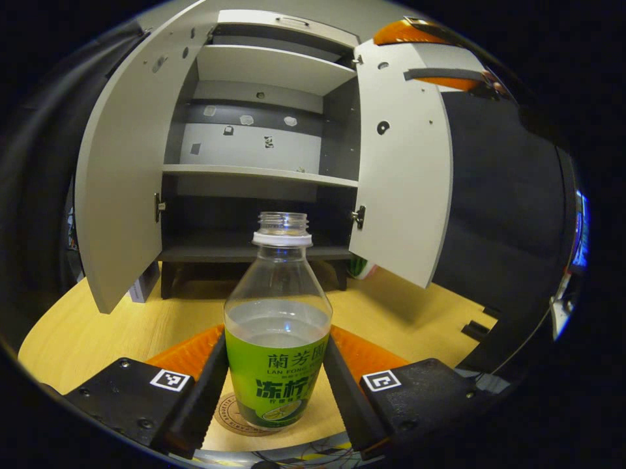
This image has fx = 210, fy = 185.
Question: The white cabinet at column 252, row 172 or the spot at pixel column 116, row 210, which one's closer? Reply in plain English.
Answer: It looks like the spot at pixel column 116, row 210 is nearer.

